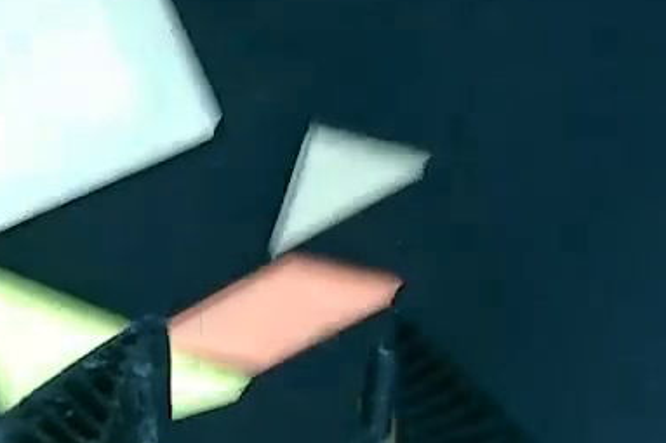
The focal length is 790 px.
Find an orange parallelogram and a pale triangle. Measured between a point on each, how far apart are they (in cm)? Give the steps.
Orange parallelogram: at (280, 310), depth ≈ 24.5 cm
Pale triangle: at (341, 179), depth ≈ 23.5 cm
Difference in the image plane ≈ 4.3 cm
Depth difference = 24.5 - 23.5 = 1.0 cm
Total distance = √(difference in the image plane² + depth difference²) = √(4.3² + 1.0²) = 4.4 cm
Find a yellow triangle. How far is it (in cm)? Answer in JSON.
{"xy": [39, 330], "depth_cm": 23.2}
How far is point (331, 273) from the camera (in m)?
0.25
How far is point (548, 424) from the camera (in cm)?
29.4
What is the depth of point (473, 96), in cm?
23.5
